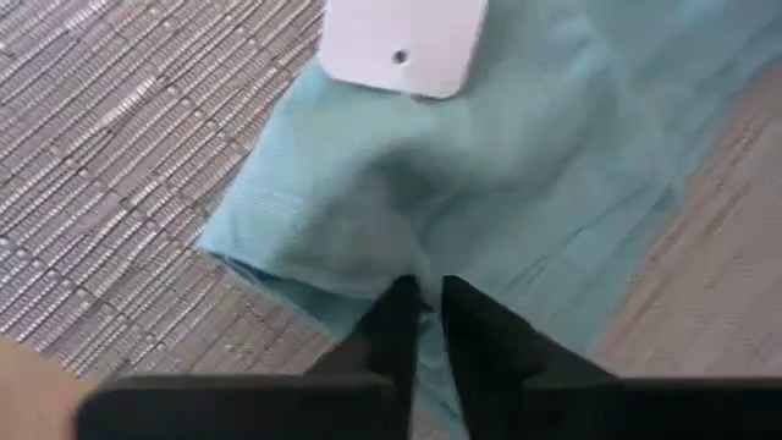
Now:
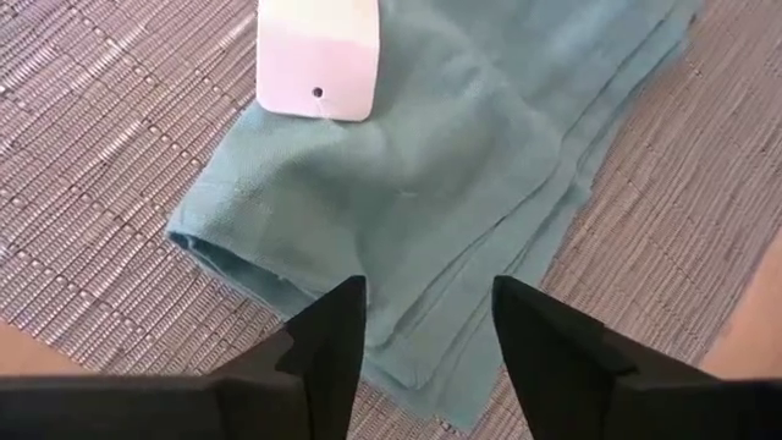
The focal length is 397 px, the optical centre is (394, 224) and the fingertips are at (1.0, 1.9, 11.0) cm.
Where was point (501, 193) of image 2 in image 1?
[591, 195]
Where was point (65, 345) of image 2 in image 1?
[58, 353]
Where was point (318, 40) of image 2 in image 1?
out of view
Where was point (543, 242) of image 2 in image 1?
[627, 252]
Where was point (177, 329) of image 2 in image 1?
[195, 338]
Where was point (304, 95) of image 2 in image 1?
[383, 60]
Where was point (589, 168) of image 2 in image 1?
[686, 168]
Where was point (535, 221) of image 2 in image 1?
[621, 229]
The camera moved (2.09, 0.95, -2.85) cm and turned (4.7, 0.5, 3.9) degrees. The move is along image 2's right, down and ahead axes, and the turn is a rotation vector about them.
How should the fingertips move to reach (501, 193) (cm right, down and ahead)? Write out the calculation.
In image 1: (591, 195)
Lens distortion: small
With the camera's turn undone = (591, 195) rotated by (-4.7, -0.5, -3.9) degrees = (585, 215)
Shift in x = 585 − 501 = 84 px
Pixels from centre = 585 − 394 = 191 px
Depth = (focal length × move right − pixels from centre × move ahead) / shift = (397 × 2.09 − 191 × (-2.85)) / 84 = (829.73 − (-544.35)) / 84 = 1374.08 / 84 = 16.4 cm
Right of the camera = (x − centre x) × depth / focal length = (501 − 394) × 16.4 / 397 = 4.4 cm
Down from the camera = (y − centre y) × depth / focal length = (193 − 224) × 16.4 / 397 = -1.3 cm
From the fingertips = (right, down, depth) − fingertips = (4.4, -1.3, 16.4) − (1.0, 1.9, 11.0) = (3.4, -3.2, 5.4) cm
Between the fingers? no
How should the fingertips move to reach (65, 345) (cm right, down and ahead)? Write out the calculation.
In image 1: (58, 353)
Lens distortion: small
With the camera's turn undone = (58, 353) rotated by (-4.7, -0.5, -3.9) degrees = (52, 415)
Shift in y = 415 − 345 = 70 px
Pixels from centre = 415 − 224 = 191 px
Depth = (focal length × move down − pixels from centre × move ahead) / shift = (397 × 0.95 − 191 × (-2.85)) / 70 = (377.15 − (-544.35)) / 70 = 921.5 / 70 = 13.2 cm
Right of the camera ≈ -11.1 cm
Down from the camera ≈ 4.1 cm
From the fingertips = (right, down, depth) − fingertips = (-11.1, 4.1, 13.2) − (1.0, 1.9, 11.0) = (-12.1, 2.2, 2.2) cm
Between the fingers? no
